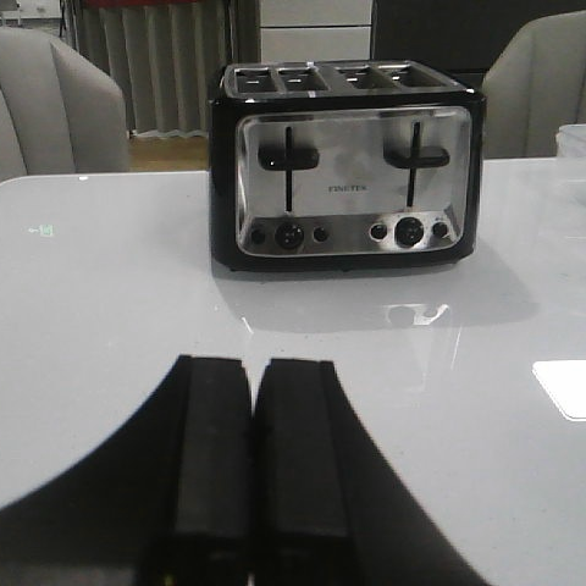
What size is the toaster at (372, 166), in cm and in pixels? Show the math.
Actual size ≈ 24.9 cm
Edges: (210, 166), (480, 166)
Size in pixels = 480 − 210 = 270 px
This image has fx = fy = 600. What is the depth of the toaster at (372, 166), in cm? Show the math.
Depth = focal length × actual size / size in pixels = 600 × 24.9 / 270 = 55.3 cm
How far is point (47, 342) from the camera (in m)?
0.496
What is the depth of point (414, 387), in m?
0.432
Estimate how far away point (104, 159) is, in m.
1.600
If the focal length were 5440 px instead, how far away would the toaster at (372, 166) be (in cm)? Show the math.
Depth = focal length × actual size / size in pixels = 5440 × 24.9 / 270 = 501.7 cm
